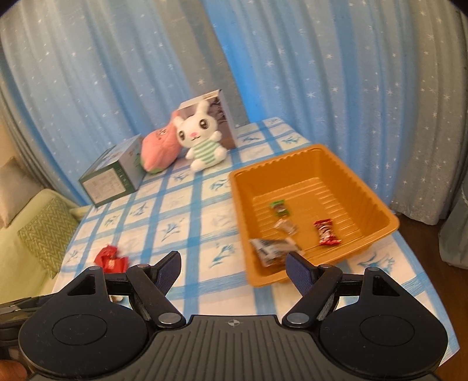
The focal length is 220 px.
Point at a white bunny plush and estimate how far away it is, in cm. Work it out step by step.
Pixel: (199, 134)
Edges: (180, 144), (217, 129)
Size in the image = √((217 − 180)² + (144 − 129)²) = 40 px
True size ≈ 11.4 cm
Depth = focal length × true size ÷ size in the image = 220 × 11.4 ÷ 40 = 62.7 cm
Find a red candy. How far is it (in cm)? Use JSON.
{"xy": [327, 237], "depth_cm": 31.0}
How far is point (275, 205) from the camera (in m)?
0.411
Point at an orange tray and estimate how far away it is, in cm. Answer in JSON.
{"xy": [317, 187], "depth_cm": 42.8}
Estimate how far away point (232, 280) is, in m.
0.330
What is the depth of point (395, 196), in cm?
100.1
